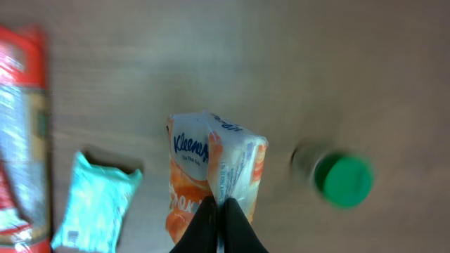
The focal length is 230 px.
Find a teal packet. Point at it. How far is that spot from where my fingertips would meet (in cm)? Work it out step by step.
Where the fingertips would meet: pixel (222, 209), depth ≈ 9.5 cm
Teal packet: pixel (103, 187), depth ≈ 27.6 cm
Ahead = object depth - fingertip depth = 27.6 - 9.5 = 18.1 cm
Right of the fingertips ≈ -14.5 cm
Down from the fingertips ≈ 4.0 cm
Total distance = √(ahead² + right² + down²) = √(18.1² + (-14.5)² + 4.0²) = 23.5 cm
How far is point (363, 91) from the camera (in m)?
0.347
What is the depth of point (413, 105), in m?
0.368
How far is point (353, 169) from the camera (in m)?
0.264
